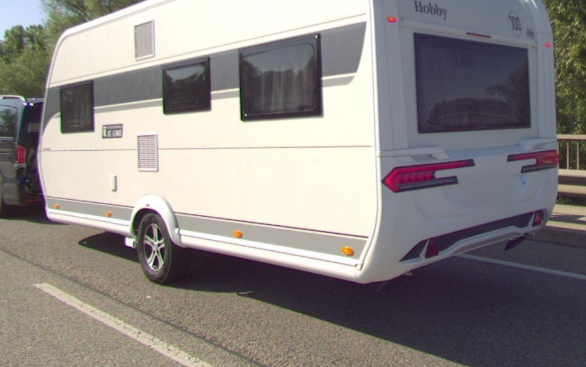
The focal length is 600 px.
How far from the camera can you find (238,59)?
181 inches

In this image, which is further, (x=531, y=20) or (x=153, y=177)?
(x=153, y=177)

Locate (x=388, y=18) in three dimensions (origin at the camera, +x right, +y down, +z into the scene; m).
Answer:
(0.55, -0.92, 3.37)

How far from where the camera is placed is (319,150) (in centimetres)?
394

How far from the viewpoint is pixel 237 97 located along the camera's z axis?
469cm

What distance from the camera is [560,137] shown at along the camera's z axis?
13.9 feet

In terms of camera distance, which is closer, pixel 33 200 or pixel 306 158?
pixel 306 158

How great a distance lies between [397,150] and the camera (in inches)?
134

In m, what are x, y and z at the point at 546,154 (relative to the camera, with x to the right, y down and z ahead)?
(1.70, -0.18, 3.86)

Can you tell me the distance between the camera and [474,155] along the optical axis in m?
3.31

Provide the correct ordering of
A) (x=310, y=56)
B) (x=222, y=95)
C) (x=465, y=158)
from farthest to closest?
(x=222, y=95) > (x=310, y=56) > (x=465, y=158)

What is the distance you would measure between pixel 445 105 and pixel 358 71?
76 centimetres

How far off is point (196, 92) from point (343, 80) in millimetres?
1744

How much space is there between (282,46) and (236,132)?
0.81 meters

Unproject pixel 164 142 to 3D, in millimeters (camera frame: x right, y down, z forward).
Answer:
(-1103, -361, 5564)

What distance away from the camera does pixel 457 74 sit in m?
3.16

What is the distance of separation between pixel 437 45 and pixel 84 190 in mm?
4859

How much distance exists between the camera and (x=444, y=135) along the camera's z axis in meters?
3.20

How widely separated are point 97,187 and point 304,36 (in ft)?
11.8

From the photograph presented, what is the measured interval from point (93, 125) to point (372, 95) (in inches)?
162

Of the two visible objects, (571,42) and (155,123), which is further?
(155,123)

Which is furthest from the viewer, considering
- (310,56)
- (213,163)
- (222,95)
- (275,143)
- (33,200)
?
(33,200)

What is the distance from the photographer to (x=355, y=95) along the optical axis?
148 inches
